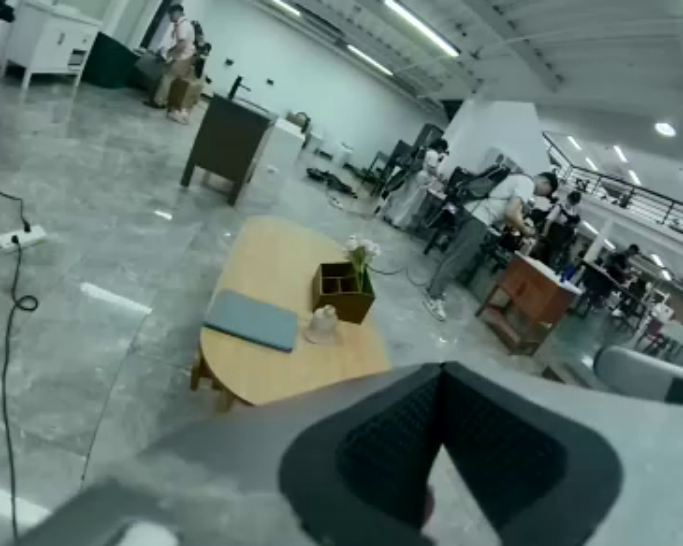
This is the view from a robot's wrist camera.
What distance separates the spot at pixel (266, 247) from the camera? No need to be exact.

1.1 metres

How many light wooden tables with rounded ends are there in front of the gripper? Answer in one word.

One

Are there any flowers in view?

Yes, there are pale flowers.

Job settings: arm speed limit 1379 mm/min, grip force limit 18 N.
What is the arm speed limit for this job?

1379 mm/min

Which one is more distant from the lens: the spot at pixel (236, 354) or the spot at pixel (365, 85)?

the spot at pixel (365, 85)

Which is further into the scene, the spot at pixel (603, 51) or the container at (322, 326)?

the spot at pixel (603, 51)

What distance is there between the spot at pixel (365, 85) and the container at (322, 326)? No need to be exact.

5.0 metres

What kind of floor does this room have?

The room has a shiny grey tiled floor.

